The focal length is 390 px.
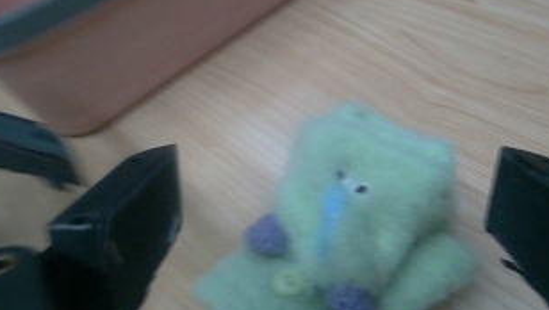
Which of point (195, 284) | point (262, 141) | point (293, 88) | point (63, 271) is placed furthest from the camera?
point (293, 88)

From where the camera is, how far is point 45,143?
124 millimetres

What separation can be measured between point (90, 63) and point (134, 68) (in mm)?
28

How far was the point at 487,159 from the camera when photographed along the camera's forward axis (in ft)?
0.64

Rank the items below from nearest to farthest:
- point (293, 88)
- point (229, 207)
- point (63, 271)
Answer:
point (63, 271)
point (229, 207)
point (293, 88)

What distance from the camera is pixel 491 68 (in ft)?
0.75

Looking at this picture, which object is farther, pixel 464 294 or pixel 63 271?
pixel 464 294

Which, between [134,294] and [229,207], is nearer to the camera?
[134,294]

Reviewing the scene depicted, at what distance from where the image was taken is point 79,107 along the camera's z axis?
0.23 m

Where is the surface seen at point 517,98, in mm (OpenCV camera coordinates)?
(139, -32, 213)

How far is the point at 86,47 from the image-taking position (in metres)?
0.21

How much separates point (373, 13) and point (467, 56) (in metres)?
0.08

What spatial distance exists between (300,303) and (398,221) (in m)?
0.05

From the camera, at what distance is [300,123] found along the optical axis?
229 millimetres

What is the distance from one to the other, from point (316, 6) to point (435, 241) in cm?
20.9

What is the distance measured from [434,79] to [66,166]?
0.661ft

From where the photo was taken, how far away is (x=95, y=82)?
0.23 meters

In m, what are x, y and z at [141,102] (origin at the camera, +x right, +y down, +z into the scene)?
(-0.088, -0.035, 0.263)

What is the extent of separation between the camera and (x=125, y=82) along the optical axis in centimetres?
24.3

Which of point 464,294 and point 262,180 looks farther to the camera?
point 262,180

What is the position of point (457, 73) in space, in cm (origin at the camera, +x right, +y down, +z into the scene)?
(11.3, -5.0, 23.2)

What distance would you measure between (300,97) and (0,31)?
0.15 metres

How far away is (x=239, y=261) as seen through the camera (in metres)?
0.16
